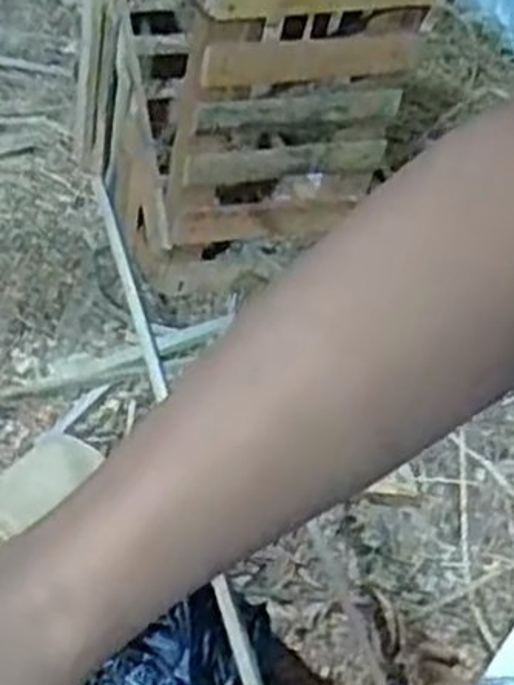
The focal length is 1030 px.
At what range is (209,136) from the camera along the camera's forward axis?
32.36 inches

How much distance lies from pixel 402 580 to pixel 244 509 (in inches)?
17.02

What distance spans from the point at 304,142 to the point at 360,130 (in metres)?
0.049

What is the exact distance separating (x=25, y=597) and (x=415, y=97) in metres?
1.003

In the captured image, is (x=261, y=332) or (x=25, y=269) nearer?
(x=261, y=332)

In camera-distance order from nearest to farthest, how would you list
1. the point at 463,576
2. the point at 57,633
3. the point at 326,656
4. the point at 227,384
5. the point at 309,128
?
1. the point at 57,633
2. the point at 227,384
3. the point at 326,656
4. the point at 463,576
5. the point at 309,128

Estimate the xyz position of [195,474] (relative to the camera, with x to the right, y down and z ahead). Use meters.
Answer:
(-0.018, 0.038, 0.294)

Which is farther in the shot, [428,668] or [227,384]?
[428,668]

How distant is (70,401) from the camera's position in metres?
0.780

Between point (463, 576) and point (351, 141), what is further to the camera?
point (351, 141)

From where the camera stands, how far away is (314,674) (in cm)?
63.7

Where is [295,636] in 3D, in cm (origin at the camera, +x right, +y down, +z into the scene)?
(2.4, 18.8, 65.7)

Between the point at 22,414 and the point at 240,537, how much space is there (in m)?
0.491

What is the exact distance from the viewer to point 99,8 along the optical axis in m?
0.901

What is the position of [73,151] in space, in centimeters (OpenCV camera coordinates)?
(-19.1, -19.8, 106.8)

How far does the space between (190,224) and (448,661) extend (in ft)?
1.367

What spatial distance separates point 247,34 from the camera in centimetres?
77.9

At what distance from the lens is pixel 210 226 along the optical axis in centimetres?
89.4

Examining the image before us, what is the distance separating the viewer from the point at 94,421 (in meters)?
0.765

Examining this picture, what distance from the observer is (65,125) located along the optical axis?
1115mm

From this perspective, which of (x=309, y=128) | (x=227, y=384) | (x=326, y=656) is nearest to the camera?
(x=227, y=384)

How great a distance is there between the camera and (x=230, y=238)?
91.2 cm
